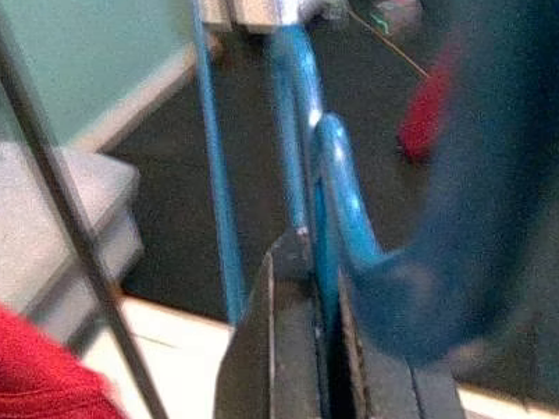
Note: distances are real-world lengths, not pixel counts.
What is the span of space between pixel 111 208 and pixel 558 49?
983mm

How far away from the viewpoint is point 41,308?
876 mm

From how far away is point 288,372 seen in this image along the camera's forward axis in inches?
2.69

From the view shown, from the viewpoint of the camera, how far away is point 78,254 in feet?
1.443

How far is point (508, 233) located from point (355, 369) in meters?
0.025

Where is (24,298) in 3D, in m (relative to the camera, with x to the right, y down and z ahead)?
(-0.373, 0.129, 0.825)

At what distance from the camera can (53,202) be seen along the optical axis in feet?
1.382

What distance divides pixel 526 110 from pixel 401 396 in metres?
0.036

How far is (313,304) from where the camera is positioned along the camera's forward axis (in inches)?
3.05

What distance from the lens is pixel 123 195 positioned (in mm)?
1015

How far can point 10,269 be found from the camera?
2.754 ft

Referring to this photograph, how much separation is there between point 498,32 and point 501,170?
0.52 inches

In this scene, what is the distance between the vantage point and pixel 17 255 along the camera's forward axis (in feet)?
2.805

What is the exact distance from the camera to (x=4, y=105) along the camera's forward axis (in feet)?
1.226

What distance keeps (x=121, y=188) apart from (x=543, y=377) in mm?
776

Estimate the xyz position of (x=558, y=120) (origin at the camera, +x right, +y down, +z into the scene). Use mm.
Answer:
(27, -9, 54)

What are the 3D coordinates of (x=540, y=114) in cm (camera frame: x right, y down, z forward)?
(2.5, -0.9, 5.4)
